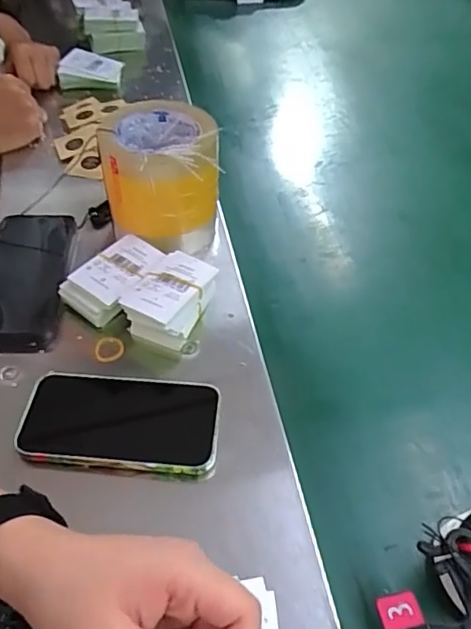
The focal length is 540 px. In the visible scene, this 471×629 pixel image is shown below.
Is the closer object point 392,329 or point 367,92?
point 392,329

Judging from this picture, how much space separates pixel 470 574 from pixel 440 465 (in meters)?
0.12

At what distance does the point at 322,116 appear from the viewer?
30.53 inches

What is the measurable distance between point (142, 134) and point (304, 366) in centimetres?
26.5

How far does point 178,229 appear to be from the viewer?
0.52 m

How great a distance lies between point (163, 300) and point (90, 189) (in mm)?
253

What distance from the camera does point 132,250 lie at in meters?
0.50

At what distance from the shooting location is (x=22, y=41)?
71.9cm

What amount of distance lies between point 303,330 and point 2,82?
17.88 inches

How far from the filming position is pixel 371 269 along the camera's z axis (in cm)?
58.3

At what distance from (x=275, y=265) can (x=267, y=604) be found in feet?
1.07

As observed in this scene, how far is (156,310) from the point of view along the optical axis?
44.5 centimetres

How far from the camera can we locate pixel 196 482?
402mm

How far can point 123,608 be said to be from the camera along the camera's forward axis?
0.22 metres

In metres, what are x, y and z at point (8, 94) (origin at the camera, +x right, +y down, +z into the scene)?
(-0.260, -0.252, 0.621)

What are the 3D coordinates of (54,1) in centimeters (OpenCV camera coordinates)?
(-37.6, -65.1, 113.1)

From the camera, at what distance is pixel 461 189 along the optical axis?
2.166 ft

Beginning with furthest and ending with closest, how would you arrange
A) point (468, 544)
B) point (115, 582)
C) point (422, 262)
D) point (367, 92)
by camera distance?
point (367, 92) → point (422, 262) → point (468, 544) → point (115, 582)

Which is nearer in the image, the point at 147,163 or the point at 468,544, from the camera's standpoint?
the point at 468,544

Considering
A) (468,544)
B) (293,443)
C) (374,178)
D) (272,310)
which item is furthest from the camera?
(374,178)

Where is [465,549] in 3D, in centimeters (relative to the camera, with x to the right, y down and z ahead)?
(13.7, 14.0, 31.8)

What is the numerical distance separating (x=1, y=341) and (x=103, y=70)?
1.496 ft

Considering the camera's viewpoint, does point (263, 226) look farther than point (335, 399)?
Yes
